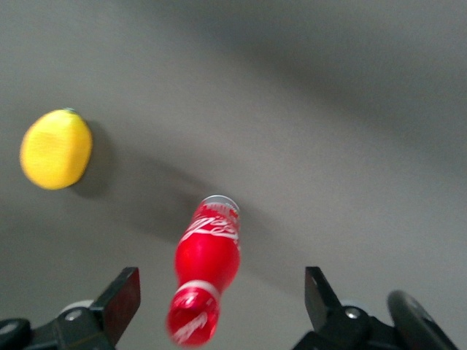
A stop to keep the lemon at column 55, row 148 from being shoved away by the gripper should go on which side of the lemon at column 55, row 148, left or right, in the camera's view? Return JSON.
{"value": "left"}

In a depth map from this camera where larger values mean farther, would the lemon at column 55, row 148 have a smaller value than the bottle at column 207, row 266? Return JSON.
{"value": "no"}

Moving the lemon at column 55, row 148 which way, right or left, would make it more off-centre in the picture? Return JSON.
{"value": "left"}

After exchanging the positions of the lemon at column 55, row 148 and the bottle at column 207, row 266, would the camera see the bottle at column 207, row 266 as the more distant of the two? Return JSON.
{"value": "yes"}

